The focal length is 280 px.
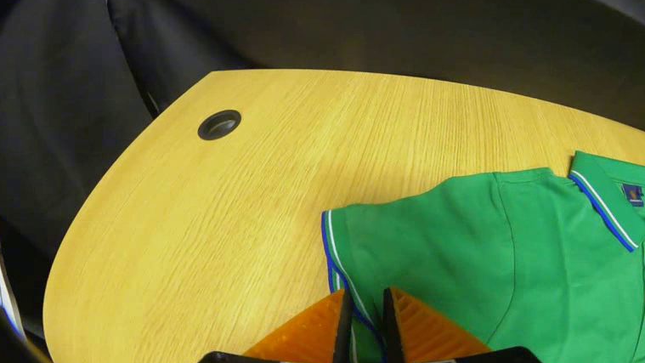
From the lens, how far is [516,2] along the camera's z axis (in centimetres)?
15.6

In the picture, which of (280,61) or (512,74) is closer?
(512,74)

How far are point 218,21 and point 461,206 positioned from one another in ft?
1.285

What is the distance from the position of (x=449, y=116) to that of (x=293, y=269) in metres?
0.205

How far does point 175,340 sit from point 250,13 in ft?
1.278

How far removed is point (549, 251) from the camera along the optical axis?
0.416 feet

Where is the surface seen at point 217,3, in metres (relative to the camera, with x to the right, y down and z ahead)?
(-0.158, -0.266, 0.272)

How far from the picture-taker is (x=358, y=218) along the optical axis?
0.578 feet

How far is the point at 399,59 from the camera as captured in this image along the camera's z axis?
0.277 meters

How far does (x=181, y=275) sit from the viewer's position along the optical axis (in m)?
0.172

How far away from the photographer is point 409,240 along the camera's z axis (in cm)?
16.0

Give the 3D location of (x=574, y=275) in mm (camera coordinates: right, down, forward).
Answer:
(158, 72, 108)

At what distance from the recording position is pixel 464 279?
5.30 inches

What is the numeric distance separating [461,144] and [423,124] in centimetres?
4.2

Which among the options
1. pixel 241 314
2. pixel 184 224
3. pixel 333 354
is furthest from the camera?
pixel 184 224

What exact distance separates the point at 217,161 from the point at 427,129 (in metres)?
0.194

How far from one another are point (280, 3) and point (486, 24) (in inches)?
9.18

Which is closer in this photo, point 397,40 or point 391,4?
point 391,4

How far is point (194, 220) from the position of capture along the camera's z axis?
20.1 cm

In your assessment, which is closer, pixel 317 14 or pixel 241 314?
pixel 241 314

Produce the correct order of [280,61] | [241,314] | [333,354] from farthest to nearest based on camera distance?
[280,61]
[241,314]
[333,354]

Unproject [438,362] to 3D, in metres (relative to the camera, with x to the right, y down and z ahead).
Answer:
(0.033, 0.066, 0.062)

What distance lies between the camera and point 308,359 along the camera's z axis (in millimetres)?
80
